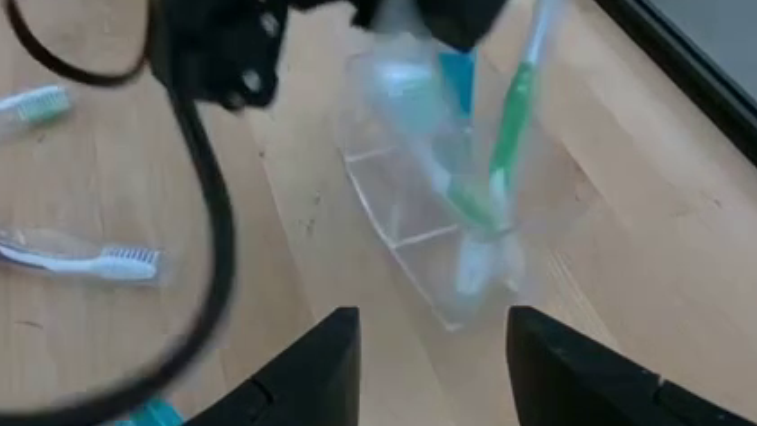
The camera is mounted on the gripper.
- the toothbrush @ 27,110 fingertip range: 33.8 cm.
